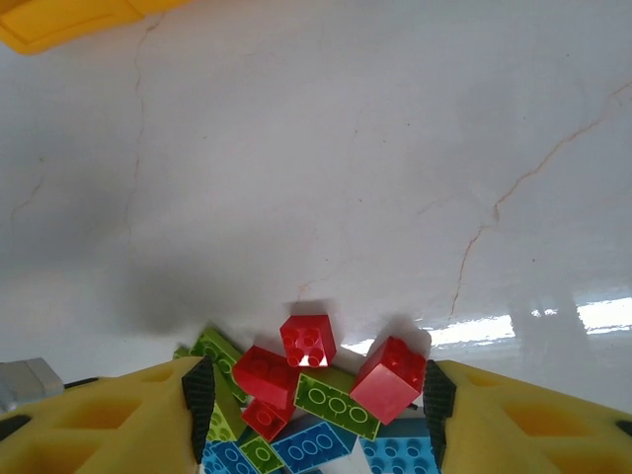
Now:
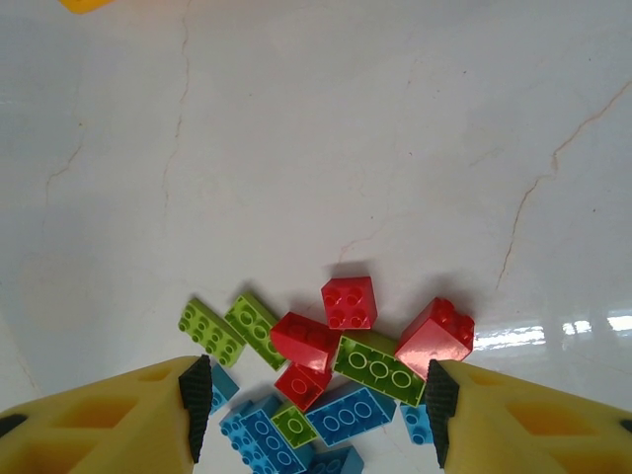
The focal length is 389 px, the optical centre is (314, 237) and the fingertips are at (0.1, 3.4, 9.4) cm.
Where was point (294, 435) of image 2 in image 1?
[262, 463]
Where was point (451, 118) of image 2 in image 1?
[398, 167]
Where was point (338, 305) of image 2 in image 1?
[296, 345]
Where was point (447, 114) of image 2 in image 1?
[394, 163]
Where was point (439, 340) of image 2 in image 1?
[391, 382]
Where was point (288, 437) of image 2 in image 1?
[257, 465]
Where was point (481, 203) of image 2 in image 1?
[429, 250]
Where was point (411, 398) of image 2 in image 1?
[368, 432]
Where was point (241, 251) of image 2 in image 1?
[202, 289]
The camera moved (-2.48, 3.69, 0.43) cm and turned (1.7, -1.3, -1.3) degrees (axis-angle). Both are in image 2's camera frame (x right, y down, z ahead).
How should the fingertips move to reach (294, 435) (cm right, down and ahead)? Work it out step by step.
Match in image 1: (262, 463)
Lens distortion: small
Corrected for the turn = (262, 463) rotated by (-1.7, 1.3, 1.3) degrees = (265, 477)
Parallax in y = 477 - 435 = 42 px
Pixels from centre = 477 - 237 = 240 px
Depth = (focal length × move down - pixels from centre × move ahead) / parallax = (389 × 3.69 - 240 × 0.43) / 42 = (1435.41 - 103.2) / 42 = 1332.21 / 42 = 31.7 cm
Right of the camera ≈ -1.6 cm
Down from the camera ≈ 16.3 cm
From the fingertips = (right, down, depth) - fingertips = (-1.6, 16.3, 31.7) - (0.1, 3.4, 9.4) = (-1.7, 12.9, 22.3) cm
Between the fingers? no
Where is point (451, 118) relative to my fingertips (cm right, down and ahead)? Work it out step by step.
Match in image 1: (398, 167)
Lens distortion: small
Corrected for the turn = (398, 167) rotated by (-1.7, 1.3, 1.3) degrees = (408, 181)
Parallax in y = 181 - 118 = 63 px
Pixels from centre = 181 - 237 = -56 px
Depth = (focal length × move down - pixels from centre × move ahead) / parallax = (389 × 3.69 - (-56) × 0.43) / 63 = (1435.41 - (-24.08)) / 63 = 1459.49 / 63 = 23.2 cm
Right of the camera ≈ 8.3 cm
Down from the camera ≈ -7.2 cm
From the fingertips = (right, down, depth) - fingertips = (8.3, -7.2, 23.2) - (0.1, 3.4, 9.4) = (8.2, -10.6, 13.8) cm
Between the fingers? no
